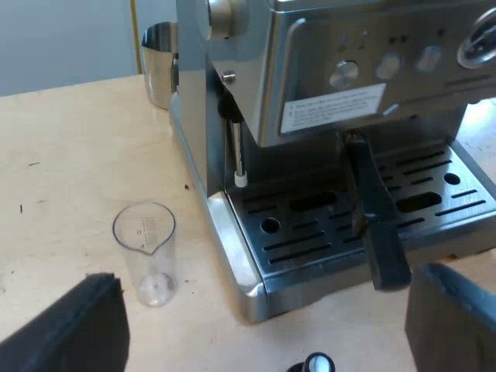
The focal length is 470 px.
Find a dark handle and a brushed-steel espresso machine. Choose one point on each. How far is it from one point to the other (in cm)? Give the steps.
Dark handle: pixel (374, 208), depth ~ 31.4 cm
Brushed-steel espresso machine: pixel (318, 110), depth ~ 29.5 cm
Gap across the image ~ 7.4 cm
Depth gap = 31.4 - 29.5 = 1.9 cm
Distance = sqrt(gap across the image**2 + depth gap**2) = sqrt(7.4**2 + 1.9**2) = 7.6 cm
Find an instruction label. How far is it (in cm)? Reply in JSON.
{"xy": [333, 108], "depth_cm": 29.8}
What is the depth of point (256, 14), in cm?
25.9
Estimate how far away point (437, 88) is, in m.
0.32
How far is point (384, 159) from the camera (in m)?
0.55
